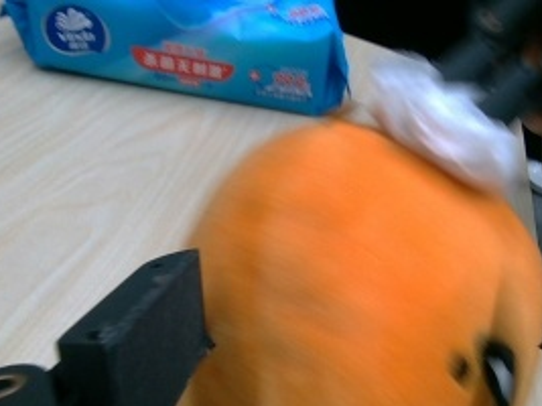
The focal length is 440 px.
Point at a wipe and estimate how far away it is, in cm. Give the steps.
Location: (242, 51)
Endpoints: (31, 57), (344, 57)
Apparent size = 344 - 31 = 313 px
Physical size ≈ 19.5 cm
Depth = focal length * physical size / apparent size = 440 * 19.5 / 313 = 27.4 cm
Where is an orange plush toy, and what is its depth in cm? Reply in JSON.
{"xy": [376, 279], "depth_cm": 11.2}
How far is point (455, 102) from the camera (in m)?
0.134
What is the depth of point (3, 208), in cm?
20.0
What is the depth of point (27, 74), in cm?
27.2
